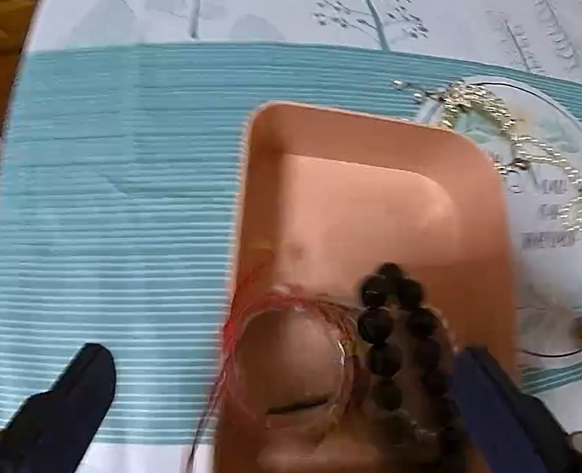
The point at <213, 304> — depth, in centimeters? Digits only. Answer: 20.6
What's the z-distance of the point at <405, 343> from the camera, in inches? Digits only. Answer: 8.1
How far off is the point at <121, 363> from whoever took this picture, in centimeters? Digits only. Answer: 19.1
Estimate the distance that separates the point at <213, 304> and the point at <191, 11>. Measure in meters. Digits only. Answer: 0.195
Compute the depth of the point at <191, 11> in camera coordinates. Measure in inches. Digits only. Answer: 10.4
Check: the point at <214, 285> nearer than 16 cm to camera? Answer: No
